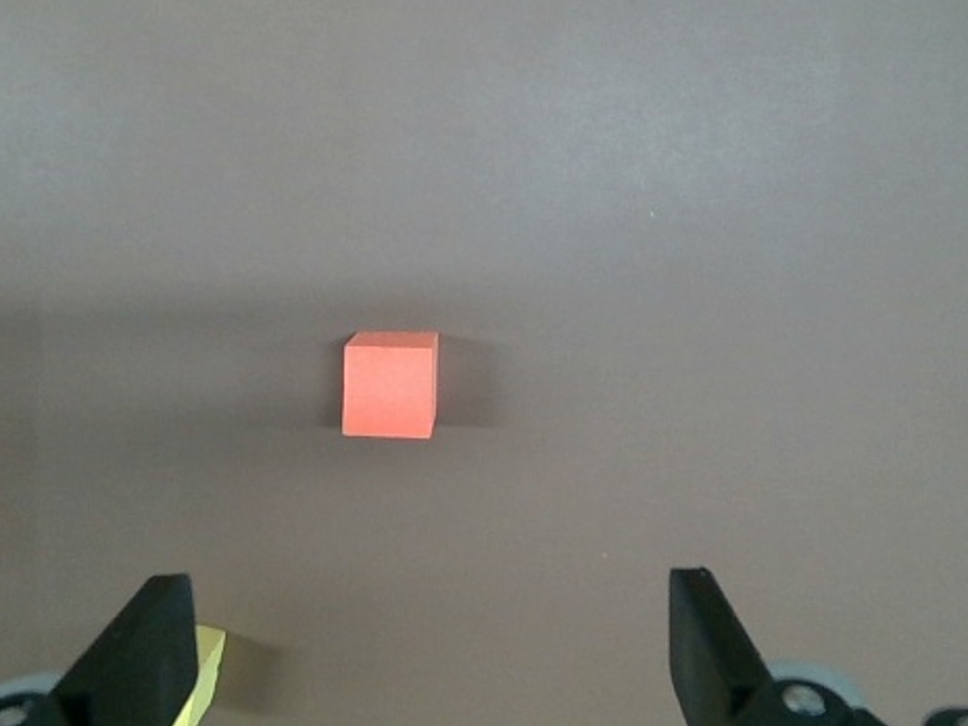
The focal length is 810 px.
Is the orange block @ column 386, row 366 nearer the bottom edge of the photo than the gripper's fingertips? No.
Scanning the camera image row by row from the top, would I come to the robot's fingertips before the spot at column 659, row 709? Yes.
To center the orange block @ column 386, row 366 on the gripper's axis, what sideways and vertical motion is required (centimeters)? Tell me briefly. It's 5.2 cm left and 3.6 cm down.
